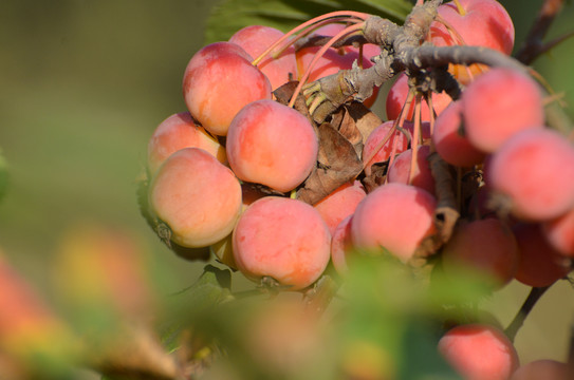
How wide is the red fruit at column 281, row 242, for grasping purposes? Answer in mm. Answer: Just about 23 millimeters.
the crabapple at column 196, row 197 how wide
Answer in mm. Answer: About 24 millimeters, judging by the image.
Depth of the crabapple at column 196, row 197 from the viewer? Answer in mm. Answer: 218 millimeters from the camera.
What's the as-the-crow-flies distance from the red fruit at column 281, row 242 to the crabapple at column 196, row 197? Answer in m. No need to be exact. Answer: About 0.02 meters, straight-line.
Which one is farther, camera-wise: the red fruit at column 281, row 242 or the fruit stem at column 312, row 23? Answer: The fruit stem, by depth.
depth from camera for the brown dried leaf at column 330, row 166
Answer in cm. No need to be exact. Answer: 23 centimeters.
